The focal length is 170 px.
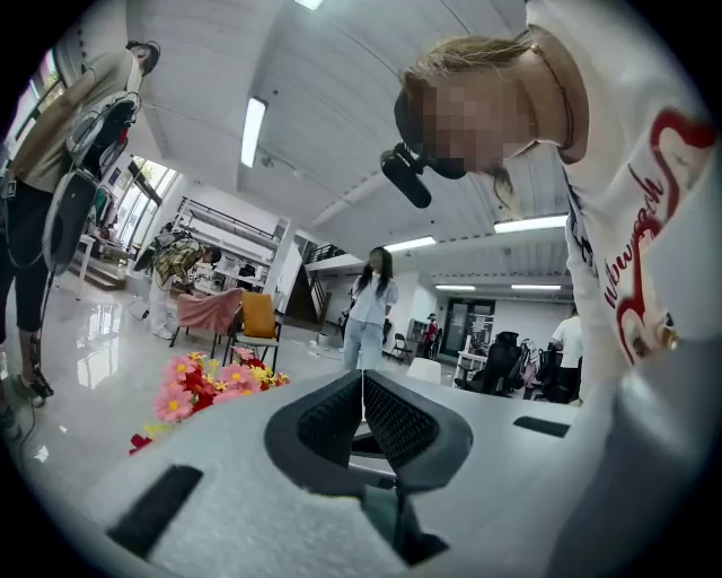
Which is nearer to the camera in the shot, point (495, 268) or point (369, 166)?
point (369, 166)

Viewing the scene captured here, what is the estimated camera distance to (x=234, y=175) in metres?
2.436

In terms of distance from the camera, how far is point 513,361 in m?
1.439

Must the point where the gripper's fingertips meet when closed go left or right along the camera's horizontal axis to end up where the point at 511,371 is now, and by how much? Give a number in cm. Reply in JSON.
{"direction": "right", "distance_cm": 165.4}

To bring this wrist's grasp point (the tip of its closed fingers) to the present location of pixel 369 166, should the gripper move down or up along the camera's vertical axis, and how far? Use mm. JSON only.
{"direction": "up", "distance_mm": 1751}

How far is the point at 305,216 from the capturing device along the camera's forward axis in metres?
3.794

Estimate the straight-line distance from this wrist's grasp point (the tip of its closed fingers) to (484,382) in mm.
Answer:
2233

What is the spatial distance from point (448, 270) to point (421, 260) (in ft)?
3.046

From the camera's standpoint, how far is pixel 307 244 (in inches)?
262.88

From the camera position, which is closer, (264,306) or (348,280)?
(264,306)

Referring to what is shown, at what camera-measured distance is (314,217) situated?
3.774 m

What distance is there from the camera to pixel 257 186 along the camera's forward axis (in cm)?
290.1

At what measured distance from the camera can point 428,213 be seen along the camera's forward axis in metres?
2.677

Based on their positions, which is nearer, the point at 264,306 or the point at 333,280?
the point at 264,306

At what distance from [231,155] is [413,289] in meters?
5.333

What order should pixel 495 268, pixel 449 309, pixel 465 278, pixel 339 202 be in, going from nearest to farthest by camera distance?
pixel 339 202 → pixel 495 268 → pixel 465 278 → pixel 449 309

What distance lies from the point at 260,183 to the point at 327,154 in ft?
5.901

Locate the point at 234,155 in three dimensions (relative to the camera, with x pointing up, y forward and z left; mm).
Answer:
(2212, 1959, 2109)

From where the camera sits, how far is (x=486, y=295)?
4942 millimetres

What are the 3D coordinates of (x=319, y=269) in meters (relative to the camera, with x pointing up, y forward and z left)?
(0.762, 6.264, 1.601)

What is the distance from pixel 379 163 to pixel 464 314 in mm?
5432

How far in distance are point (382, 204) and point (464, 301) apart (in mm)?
4640

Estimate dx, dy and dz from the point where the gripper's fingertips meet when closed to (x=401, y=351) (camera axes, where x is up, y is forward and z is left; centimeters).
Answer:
(-183.7, 481.1, -116.4)

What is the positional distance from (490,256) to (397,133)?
3217 millimetres

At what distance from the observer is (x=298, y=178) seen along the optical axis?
2543 millimetres

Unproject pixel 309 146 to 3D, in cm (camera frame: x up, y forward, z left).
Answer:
(195.0, 185.5, 71.6)

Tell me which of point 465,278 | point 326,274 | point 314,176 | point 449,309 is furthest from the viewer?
point 326,274
